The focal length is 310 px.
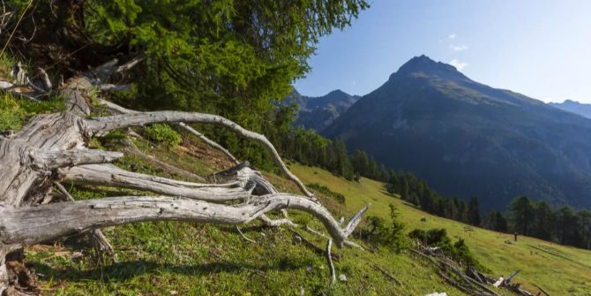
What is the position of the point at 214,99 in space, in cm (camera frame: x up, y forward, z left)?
(171, 1091, 284)

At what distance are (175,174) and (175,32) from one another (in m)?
3.84

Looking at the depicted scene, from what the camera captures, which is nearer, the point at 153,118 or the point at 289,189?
the point at 153,118

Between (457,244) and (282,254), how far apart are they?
19440mm

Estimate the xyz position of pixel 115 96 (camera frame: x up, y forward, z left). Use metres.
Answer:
(2.01, 12.20, 7.10)

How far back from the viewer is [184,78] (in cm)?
1203

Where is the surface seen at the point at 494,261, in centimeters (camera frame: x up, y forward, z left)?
(-1187, 3259, -2091)

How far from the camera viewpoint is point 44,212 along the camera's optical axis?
2.94 m

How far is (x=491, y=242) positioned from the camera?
44719 millimetres

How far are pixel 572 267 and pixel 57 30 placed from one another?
2086 inches

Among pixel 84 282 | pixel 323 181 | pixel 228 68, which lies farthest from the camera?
pixel 323 181

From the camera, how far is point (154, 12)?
7.53 m

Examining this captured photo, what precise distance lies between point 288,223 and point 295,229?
0.46 m

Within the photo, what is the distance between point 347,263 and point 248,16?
9.06 metres

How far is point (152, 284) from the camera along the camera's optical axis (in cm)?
425

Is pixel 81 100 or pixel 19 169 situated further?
pixel 81 100

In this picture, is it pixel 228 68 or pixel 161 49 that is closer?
pixel 161 49

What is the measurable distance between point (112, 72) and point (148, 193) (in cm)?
463

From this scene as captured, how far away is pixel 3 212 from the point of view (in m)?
2.70

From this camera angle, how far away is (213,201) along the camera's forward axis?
4.98 meters

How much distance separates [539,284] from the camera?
2727 cm

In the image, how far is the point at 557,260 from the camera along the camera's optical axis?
41750 mm

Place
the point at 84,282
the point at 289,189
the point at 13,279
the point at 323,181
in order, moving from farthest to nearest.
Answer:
the point at 323,181
the point at 289,189
the point at 84,282
the point at 13,279
